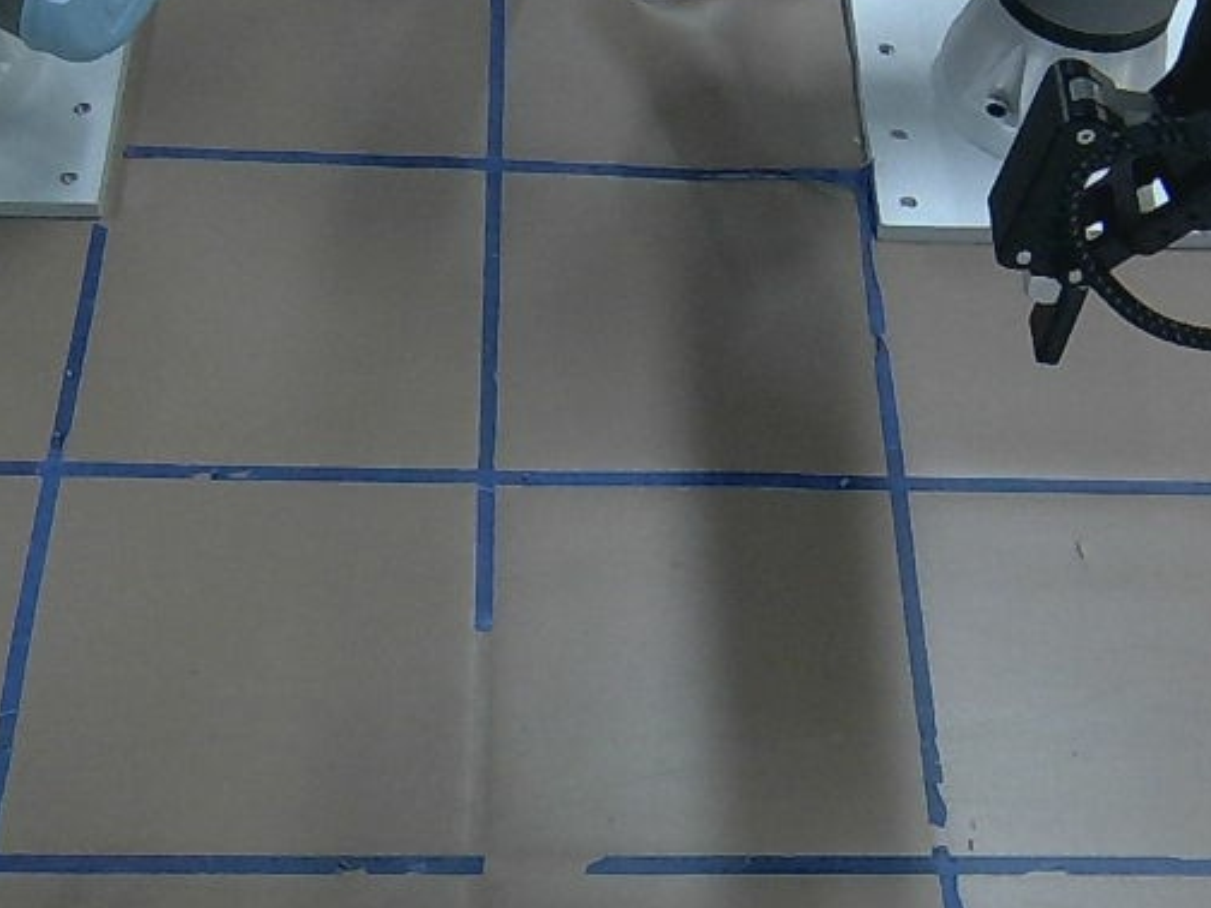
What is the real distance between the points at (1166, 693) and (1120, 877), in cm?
11.4
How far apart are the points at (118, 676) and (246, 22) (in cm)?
50.7
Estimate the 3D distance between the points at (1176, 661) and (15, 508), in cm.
65.7
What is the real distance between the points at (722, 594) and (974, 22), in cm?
43.3
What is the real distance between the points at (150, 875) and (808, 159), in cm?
62.0
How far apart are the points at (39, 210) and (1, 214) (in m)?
0.024
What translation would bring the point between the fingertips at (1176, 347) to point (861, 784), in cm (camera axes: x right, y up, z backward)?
-5.8, -17.9, -32.3
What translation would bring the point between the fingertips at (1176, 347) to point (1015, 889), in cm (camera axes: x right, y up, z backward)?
1.8, -23.1, -30.2
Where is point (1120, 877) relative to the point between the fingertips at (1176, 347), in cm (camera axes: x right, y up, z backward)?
7.4, -22.6, -30.6
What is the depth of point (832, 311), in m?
1.044
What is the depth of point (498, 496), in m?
0.962
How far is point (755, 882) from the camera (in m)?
0.857
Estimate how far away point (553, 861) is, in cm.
85.7
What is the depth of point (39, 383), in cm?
99.1
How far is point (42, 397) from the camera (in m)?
0.987
